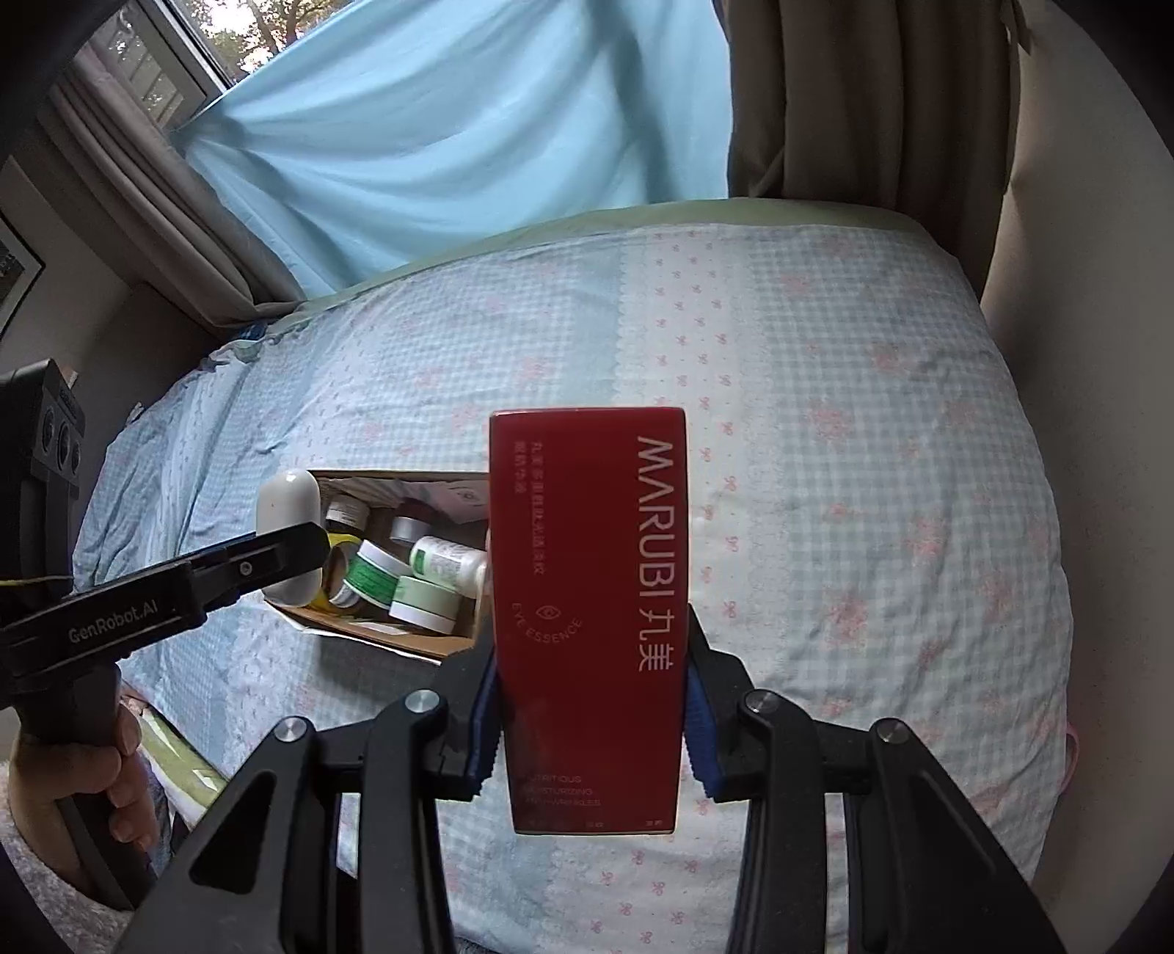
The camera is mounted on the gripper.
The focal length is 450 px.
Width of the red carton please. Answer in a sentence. Side to side, the width of the red carton is about 41 millimetres.
